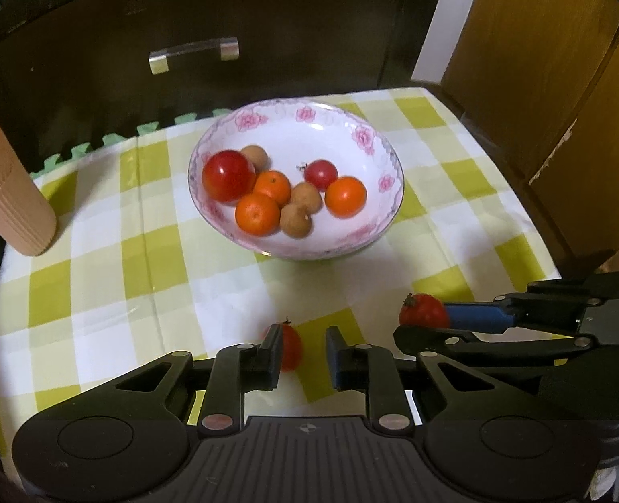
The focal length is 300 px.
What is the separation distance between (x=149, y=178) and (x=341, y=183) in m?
0.18

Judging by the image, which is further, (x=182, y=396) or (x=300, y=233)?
(x=300, y=233)

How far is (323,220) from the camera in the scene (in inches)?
9.52

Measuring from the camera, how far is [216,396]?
7.0 cm

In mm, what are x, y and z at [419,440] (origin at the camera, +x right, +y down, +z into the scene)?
(24, 40, 52)

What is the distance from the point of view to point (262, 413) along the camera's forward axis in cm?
17.5

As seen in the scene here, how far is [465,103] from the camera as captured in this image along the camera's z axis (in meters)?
0.72

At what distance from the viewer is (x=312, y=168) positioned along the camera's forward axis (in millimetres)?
240

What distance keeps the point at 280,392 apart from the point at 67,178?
0.30 meters

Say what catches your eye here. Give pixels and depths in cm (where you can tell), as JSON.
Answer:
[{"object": "flowered white plate", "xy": [365, 133], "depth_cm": 26.9}, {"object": "pink ribbed cylinder", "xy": [15, 206]}, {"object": "wooden panel", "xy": [529, 93], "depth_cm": 49.7}, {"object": "metal handle", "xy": [229, 49], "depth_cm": 23.2}]

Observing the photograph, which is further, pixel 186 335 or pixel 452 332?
pixel 186 335

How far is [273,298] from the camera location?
0.21m

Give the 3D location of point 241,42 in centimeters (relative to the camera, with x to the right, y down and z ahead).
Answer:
(-6.7, -21.1, 24.3)

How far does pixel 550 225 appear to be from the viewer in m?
0.54

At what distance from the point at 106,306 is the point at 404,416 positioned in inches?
8.70

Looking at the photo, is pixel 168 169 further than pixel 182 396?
Yes

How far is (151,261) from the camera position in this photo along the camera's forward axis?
0.21 meters

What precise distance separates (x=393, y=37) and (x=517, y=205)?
24.3cm
